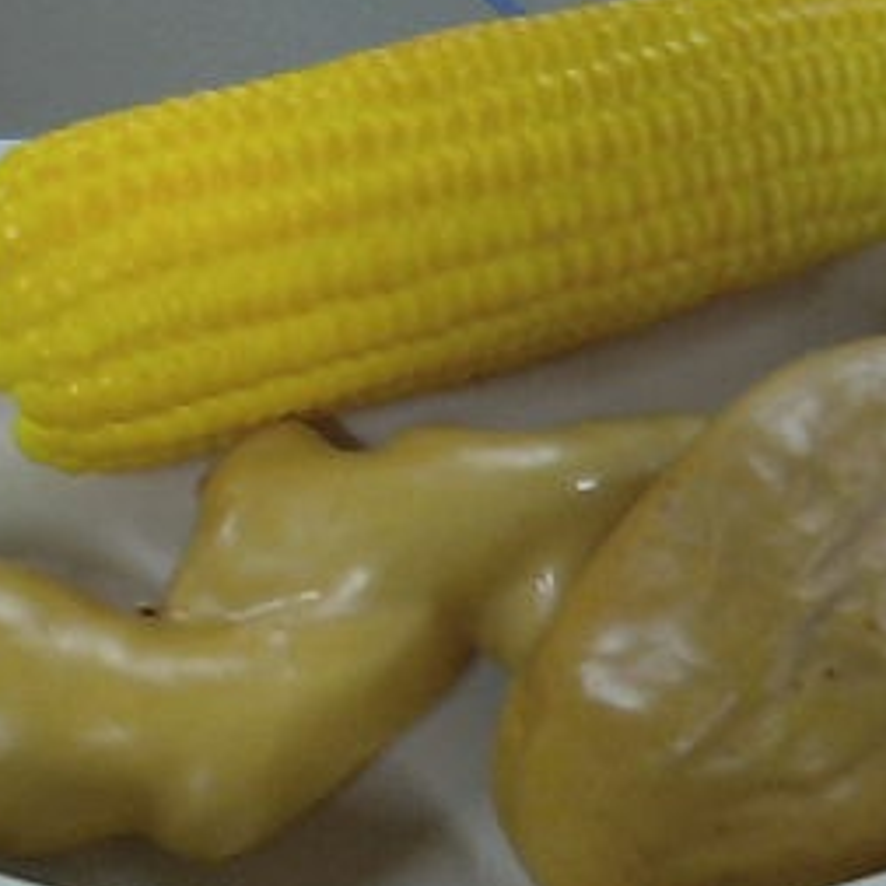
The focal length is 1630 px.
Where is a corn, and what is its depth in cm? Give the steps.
Position in the image: (453, 204)
Edge pixels: (414, 40), (502, 368)
Size in pixels = sqrt((502 - 414)**2 + (368 - 40)**2) = 340 px
Real size ~ 4.0 cm
Depth = focal length * real size / size in pixels = 1630 * 4.0 / 340 = 19.2 cm
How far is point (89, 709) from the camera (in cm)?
17.9
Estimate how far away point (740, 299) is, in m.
0.22
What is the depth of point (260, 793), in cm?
18.2
